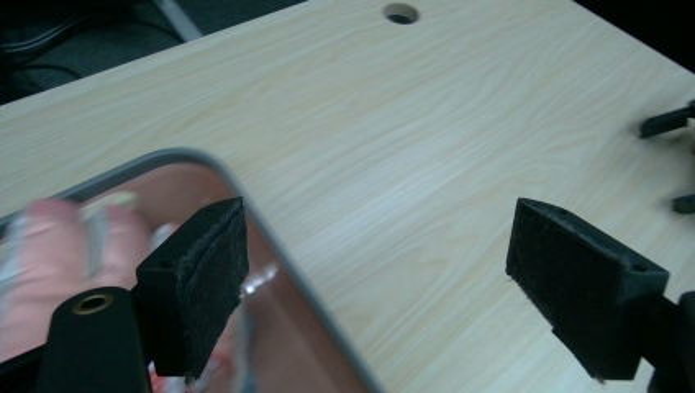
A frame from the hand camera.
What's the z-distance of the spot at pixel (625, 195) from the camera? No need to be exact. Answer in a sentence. The spot at pixel (625, 195) appears at a camera distance of 14 inches.
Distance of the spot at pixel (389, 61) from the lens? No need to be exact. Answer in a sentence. In this image, the depth of the spot at pixel (389, 61) is roughly 16 inches.
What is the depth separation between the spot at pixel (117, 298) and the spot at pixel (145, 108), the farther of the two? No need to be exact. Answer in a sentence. The depth of the spot at pixel (145, 108) exceeds that of the spot at pixel (117, 298) by 11 inches.
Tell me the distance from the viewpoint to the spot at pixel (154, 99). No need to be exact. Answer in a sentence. The camera is separated from the spot at pixel (154, 99) by 14 inches.
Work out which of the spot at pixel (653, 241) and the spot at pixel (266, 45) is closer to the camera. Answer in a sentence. Of the spot at pixel (653, 241) and the spot at pixel (266, 45), the one in front from the camera's view is the spot at pixel (653, 241).
